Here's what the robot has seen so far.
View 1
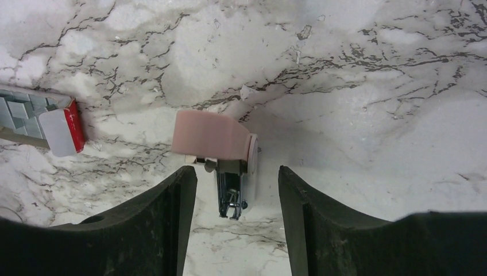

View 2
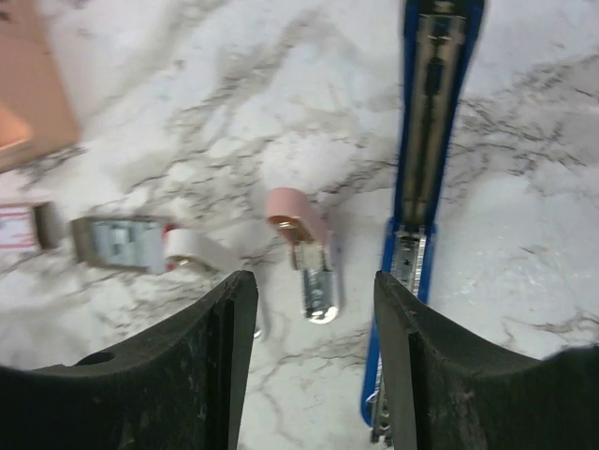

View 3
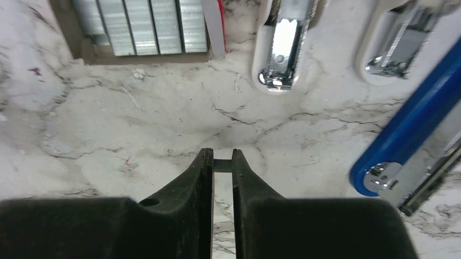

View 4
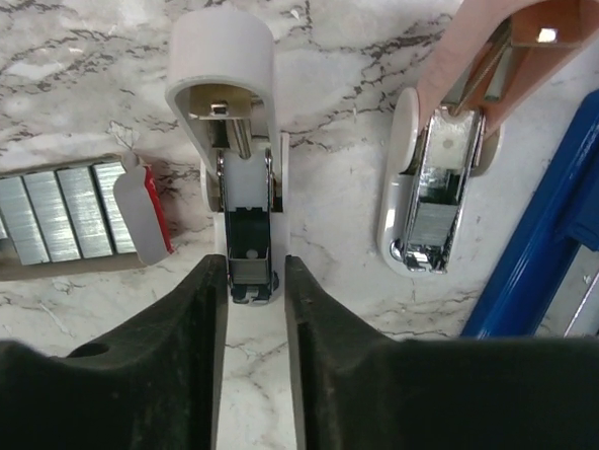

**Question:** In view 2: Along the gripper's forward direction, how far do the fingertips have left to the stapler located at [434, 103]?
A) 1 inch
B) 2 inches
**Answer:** B) 2 inches

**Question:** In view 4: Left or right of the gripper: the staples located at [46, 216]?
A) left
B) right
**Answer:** A) left

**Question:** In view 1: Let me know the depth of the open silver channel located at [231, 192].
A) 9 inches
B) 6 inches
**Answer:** B) 6 inches

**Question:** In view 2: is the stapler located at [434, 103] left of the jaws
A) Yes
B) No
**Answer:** B) No

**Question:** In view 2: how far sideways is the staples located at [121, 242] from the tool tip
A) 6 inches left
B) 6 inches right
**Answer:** A) 6 inches left

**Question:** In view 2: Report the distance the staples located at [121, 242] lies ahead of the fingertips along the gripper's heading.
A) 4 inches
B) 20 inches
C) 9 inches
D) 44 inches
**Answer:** A) 4 inches

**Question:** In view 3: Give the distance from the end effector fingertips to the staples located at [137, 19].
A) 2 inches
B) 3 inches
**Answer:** B) 3 inches

